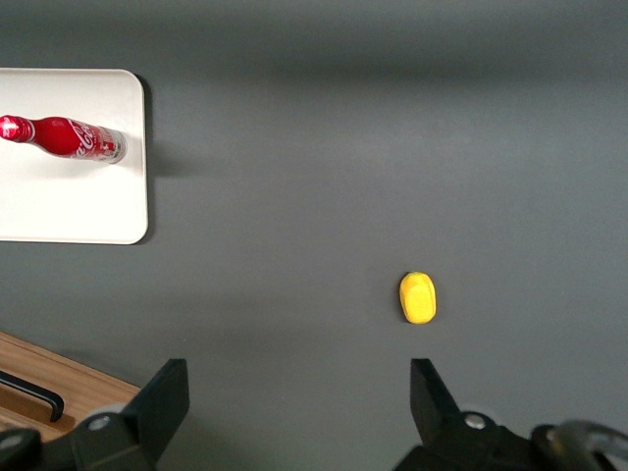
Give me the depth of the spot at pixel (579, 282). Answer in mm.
590
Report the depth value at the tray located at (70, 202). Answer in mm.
601
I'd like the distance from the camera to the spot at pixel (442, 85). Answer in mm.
561
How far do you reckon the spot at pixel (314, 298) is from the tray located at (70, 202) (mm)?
421
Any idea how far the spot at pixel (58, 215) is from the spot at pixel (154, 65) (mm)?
285
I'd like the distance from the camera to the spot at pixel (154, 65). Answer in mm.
571
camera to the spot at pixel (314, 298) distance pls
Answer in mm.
607
